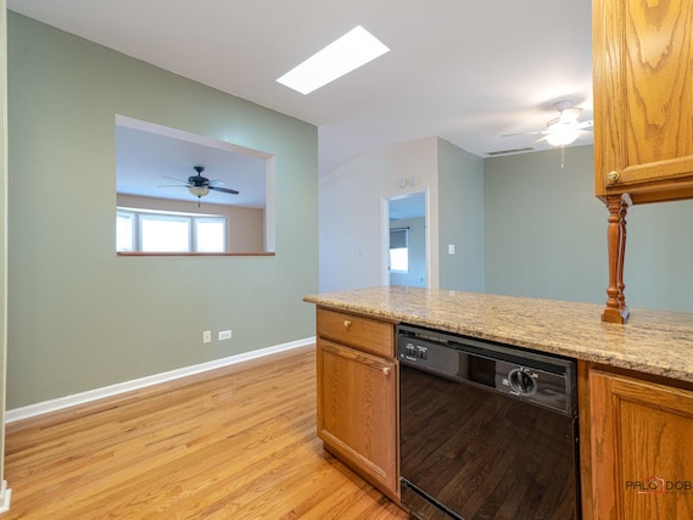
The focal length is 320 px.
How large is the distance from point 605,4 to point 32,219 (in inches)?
128

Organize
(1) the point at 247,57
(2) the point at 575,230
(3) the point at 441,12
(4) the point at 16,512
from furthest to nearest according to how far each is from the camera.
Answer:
(2) the point at 575,230
(1) the point at 247,57
(3) the point at 441,12
(4) the point at 16,512

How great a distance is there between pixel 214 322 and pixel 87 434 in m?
1.24

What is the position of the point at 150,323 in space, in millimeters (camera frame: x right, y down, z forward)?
(-1649, 535, 2696)

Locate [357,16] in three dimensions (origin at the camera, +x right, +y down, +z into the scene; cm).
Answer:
(8, -165, 214)

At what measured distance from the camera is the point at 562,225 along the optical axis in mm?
4540

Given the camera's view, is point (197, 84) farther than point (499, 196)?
No

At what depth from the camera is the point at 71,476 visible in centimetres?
160

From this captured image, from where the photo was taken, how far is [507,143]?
4.45m

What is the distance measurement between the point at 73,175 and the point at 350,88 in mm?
2379

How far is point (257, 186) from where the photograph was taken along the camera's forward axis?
645cm

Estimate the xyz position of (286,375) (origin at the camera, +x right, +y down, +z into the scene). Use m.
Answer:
(-0.53, 1.04, 2.85)

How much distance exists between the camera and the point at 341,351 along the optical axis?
1.55 meters

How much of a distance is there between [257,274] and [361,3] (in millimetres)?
2495

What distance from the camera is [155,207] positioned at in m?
7.17

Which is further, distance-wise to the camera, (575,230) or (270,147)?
(575,230)

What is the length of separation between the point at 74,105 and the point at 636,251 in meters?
6.04

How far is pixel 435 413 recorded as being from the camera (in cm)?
117

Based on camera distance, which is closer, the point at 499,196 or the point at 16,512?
the point at 16,512

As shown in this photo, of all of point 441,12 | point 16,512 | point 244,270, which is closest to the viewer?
point 16,512

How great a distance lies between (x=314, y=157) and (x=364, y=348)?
3.01 meters

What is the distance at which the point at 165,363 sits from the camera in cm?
276

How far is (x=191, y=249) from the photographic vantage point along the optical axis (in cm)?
803
